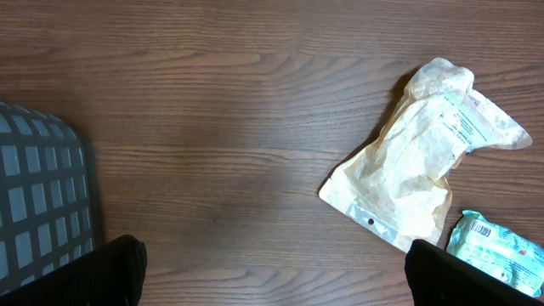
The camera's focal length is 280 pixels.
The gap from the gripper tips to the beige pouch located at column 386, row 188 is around 27 cm.
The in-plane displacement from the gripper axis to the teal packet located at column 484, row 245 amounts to 27 cm to the right and 19 cm down.
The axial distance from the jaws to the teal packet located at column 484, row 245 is 19 cm.
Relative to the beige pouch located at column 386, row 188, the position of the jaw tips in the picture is lower.
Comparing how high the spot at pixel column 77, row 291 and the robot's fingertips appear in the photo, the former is lower.
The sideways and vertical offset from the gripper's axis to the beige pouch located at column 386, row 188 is 14 cm to the right and 11 cm down.
